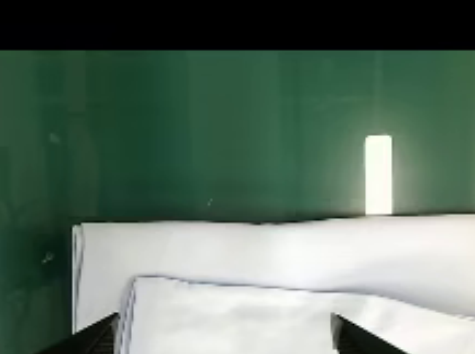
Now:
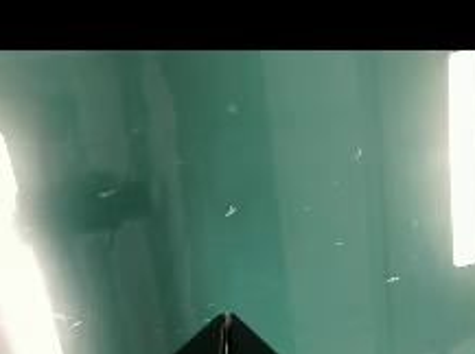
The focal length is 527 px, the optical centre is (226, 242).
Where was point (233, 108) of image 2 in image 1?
[53, 130]
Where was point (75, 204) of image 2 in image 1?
out of view
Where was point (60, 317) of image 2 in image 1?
out of view
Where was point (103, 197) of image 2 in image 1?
out of view
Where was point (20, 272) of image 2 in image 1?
out of view
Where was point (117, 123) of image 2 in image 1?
out of view
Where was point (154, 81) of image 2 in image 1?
out of view
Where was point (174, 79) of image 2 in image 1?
out of view
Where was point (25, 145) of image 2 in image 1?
out of view
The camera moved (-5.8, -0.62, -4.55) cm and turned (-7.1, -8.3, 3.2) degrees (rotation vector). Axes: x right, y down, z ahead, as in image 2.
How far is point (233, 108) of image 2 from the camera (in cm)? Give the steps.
Match in image 1: (53, 130)
Lens distortion: small
Without the rotation = (53, 130) rotated by (7.1, 8.3, -3.2) degrees = (122, 73)
Parallax in x = 122 - 233 = -111 px
Pixels from centre = 122 - 226 = -104 px
Depth = (focal length · move right - pixels from centre · move ahead) / parallax = (527 · (-5.8) - (-104) · (-4.55)) / (-111) = (-3056.6 - 473.2) / (-111) = -3529.8 / (-111) = 31.8 cm
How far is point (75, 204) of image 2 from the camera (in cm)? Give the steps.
Match in image 1: out of view, so can't triangulate
Depth by eye ≈ 30.6 cm
